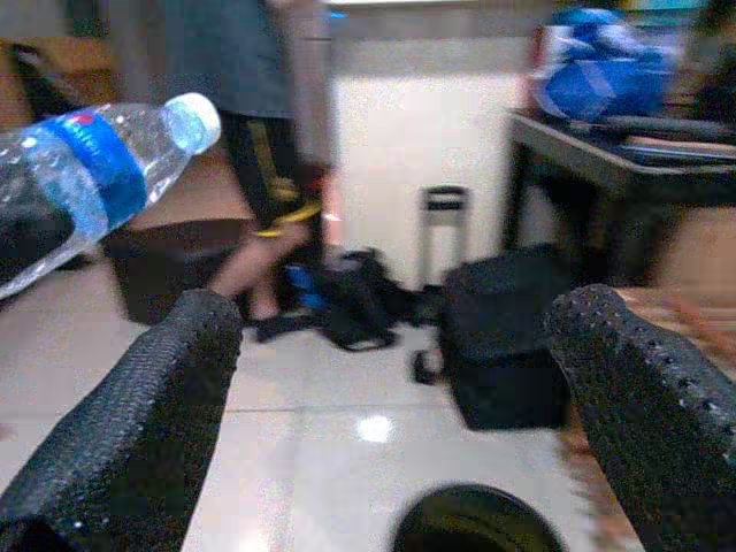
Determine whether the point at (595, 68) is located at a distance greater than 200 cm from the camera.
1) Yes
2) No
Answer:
2)
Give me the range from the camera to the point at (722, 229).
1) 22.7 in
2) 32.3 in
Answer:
2)
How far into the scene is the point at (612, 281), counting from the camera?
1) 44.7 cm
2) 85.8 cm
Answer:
2)
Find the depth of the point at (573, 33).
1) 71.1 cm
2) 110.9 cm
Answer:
2)
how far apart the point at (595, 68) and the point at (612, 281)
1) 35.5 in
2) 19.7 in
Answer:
2)
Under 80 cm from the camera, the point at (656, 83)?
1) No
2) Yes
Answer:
1)
